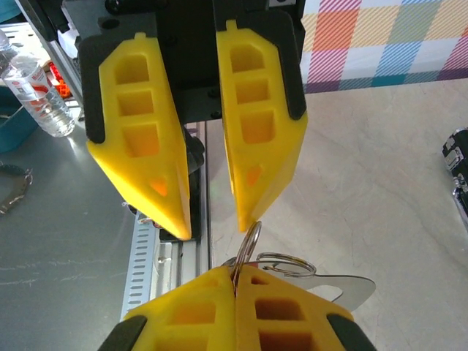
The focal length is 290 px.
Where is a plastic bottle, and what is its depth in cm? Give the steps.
Position in the image: (22, 73)
Opposite edges: (16, 96), (45, 74)
Apparent size = √((45 - 16)² + (96 - 74)²) = 36 px
Actual size ≈ 7.1 cm
Depth = focal length × actual size / apparent size = 290 × 7.1 / 36 = 57.2 cm
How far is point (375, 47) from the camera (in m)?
0.677
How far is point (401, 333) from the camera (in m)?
0.381
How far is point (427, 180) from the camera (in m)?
0.523
